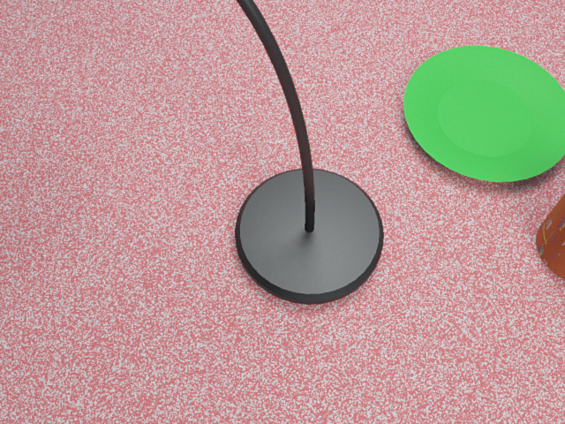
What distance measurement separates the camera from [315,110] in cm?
69.2

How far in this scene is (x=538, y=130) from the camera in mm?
672

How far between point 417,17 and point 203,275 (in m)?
0.39

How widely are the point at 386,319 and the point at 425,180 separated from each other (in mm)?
152

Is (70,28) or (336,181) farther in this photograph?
(70,28)

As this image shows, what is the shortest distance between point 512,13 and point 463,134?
0.19 m

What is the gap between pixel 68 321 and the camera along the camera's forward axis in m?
0.58

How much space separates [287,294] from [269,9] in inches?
14.14

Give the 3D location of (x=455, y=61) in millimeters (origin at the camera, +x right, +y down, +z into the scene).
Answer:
(187, -162, 708)

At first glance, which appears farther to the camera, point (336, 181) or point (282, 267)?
point (336, 181)

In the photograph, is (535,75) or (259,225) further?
(535,75)

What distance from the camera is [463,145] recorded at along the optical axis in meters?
0.67

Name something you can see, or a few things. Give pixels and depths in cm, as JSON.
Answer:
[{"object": "plate", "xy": [486, 113], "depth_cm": 68.6}]

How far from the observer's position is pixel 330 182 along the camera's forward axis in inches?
24.75

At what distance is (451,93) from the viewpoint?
2.291 ft

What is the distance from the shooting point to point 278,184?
0.63 m

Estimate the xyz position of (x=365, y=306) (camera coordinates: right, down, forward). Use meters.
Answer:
(0.074, 0.085, 0.588)

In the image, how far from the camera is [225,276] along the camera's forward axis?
1.973 feet
